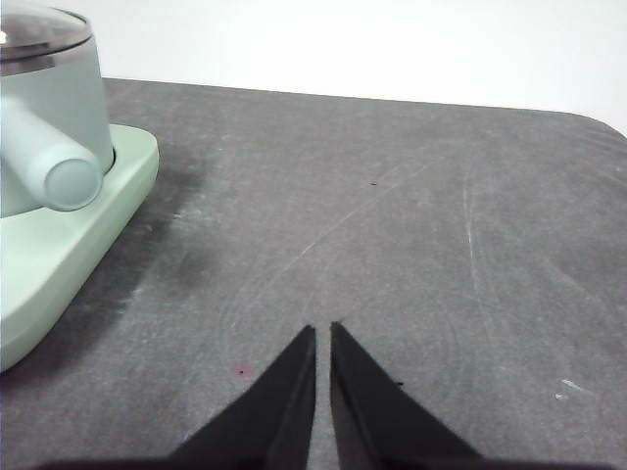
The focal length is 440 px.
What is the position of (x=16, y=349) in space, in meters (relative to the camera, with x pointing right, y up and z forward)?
(-0.146, -0.055, 0.211)

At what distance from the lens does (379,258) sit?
348 millimetres

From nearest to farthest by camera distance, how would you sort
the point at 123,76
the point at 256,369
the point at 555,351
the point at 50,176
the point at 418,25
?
1. the point at 50,176
2. the point at 256,369
3. the point at 555,351
4. the point at 418,25
5. the point at 123,76

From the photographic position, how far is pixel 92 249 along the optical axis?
266 millimetres

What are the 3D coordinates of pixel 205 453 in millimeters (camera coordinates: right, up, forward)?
(-18, -33, 67)

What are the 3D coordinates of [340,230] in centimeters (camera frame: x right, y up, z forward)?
(1.6, 0.2, 37.7)

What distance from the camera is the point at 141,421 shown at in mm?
221

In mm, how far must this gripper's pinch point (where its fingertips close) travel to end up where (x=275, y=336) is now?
157

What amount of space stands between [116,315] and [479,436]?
22.2cm

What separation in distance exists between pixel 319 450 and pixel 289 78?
0.58 meters

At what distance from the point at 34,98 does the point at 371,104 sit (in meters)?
0.51

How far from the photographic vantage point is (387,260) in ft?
1.14

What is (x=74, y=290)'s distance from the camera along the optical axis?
257 millimetres

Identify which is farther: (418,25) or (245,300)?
(418,25)

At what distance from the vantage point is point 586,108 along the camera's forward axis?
0.69 m

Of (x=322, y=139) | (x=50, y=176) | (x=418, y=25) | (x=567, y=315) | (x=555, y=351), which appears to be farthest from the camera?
(x=418, y=25)

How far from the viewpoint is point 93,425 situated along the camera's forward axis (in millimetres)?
217

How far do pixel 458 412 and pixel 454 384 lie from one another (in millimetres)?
18

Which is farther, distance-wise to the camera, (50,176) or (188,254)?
(188,254)

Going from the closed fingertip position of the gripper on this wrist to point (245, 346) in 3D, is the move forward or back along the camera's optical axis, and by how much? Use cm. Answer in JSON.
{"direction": "forward", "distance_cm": 14.2}

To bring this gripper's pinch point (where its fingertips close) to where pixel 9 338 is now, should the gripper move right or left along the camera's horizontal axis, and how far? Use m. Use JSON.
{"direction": "left", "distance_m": 0.145}

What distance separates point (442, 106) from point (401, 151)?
0.701 feet

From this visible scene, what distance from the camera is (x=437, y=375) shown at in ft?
0.85

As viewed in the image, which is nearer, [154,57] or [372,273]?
[372,273]

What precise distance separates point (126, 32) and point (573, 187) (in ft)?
2.08

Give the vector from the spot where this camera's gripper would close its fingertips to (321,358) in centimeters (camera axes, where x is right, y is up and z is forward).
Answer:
(-0.1, -4.5, 13.8)

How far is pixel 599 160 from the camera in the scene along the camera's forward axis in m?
0.56
